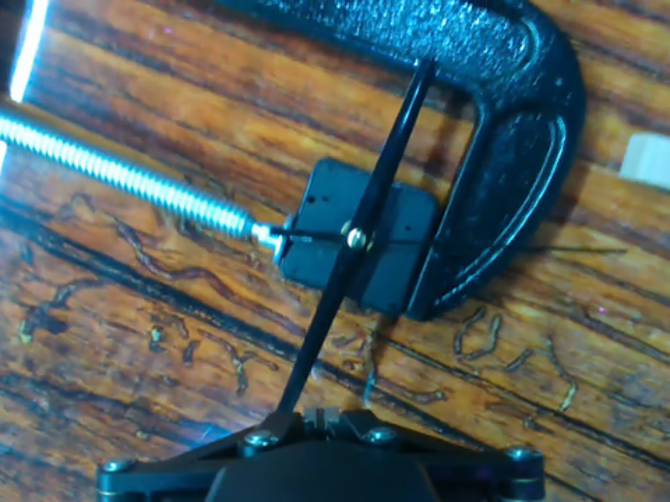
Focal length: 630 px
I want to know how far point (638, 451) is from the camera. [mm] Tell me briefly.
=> The camera is 282 millimetres from point (638, 451).
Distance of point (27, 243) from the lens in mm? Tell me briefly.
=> 294 millimetres from the camera.
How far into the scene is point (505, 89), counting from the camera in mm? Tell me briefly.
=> Its depth is about 251 millimetres.
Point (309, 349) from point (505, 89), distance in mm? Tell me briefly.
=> Roughly 134 millimetres.
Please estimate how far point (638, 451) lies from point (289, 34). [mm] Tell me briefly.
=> My estimate is 238 millimetres.
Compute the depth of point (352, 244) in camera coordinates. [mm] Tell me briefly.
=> Point (352, 244) sits about 244 millimetres away.
